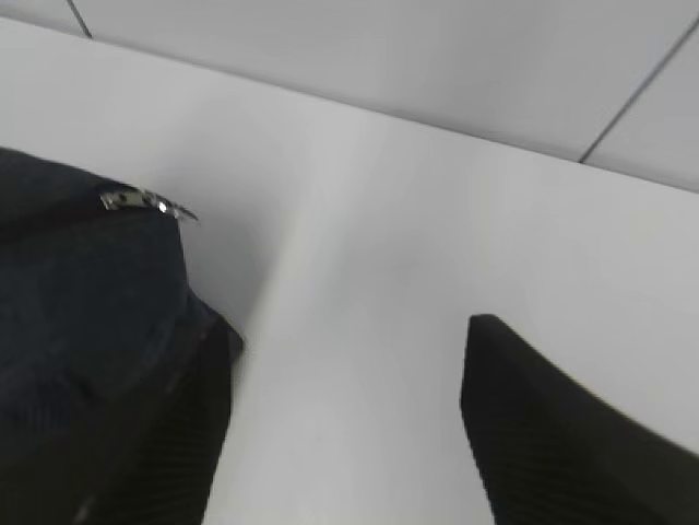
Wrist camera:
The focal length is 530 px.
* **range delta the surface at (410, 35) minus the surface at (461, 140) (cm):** -5.7
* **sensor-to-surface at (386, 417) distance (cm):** 34.2
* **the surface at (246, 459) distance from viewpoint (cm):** 33.3
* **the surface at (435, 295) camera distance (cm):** 37.1
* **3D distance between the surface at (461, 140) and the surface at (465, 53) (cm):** 7.5
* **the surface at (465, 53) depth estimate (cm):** 35.9
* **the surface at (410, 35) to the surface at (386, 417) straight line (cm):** 25.1
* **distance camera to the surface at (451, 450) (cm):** 33.5
